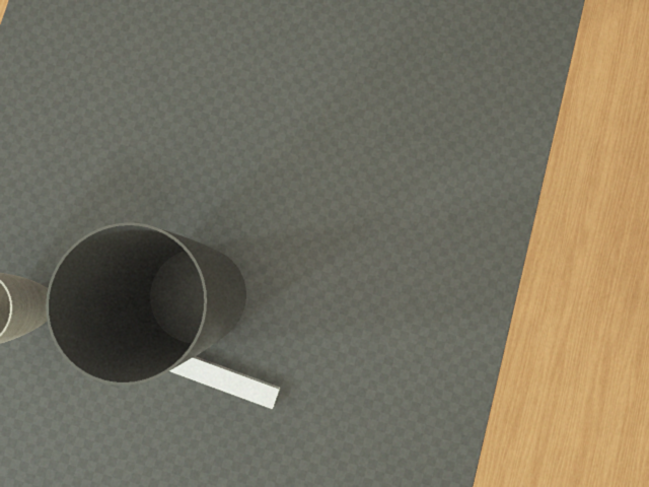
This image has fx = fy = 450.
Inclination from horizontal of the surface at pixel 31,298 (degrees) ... 84
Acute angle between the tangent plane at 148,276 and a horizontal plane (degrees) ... 87
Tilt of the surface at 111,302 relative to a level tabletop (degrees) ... 89
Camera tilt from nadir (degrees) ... 5
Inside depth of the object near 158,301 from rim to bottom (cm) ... 14.2
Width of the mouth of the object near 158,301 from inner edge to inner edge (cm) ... 9.0
